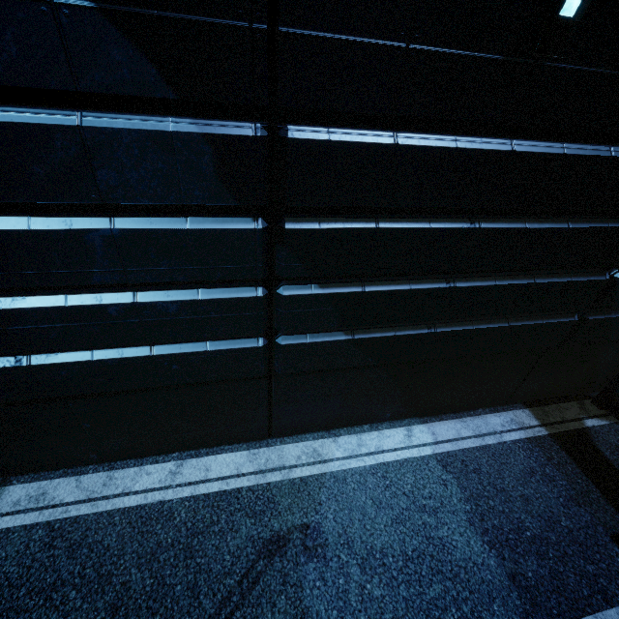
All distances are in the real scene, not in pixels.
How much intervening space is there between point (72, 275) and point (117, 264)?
0.51m

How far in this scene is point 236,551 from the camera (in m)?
5.11

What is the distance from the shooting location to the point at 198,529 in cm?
531

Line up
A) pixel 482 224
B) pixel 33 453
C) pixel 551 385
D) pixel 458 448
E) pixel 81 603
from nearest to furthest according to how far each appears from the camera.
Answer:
pixel 482 224, pixel 81 603, pixel 33 453, pixel 458 448, pixel 551 385

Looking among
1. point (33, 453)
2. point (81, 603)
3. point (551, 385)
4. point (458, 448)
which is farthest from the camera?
point (551, 385)

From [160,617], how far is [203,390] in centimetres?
317

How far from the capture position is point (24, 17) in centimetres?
240

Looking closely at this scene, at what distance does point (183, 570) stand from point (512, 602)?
5206 mm

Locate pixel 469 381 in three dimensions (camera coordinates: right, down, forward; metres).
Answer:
(3.57, 1.61, 6.91)

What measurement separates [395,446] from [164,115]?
7.03m

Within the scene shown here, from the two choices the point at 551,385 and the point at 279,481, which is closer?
the point at 279,481

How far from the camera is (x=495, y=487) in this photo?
6.28 metres

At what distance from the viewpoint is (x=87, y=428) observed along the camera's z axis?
5.34 metres

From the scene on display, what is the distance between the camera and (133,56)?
8.73ft

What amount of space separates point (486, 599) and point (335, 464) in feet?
9.97

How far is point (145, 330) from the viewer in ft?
13.5

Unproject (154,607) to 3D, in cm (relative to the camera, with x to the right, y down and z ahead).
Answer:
(-226, 435, 451)

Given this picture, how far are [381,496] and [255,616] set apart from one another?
2.76m

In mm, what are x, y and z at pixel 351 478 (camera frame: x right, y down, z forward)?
(843, 3383, 6203)

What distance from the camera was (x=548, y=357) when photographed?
6965 millimetres

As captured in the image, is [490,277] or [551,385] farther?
[551,385]

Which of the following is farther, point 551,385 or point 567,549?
point 551,385

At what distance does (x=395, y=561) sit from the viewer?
5176 mm
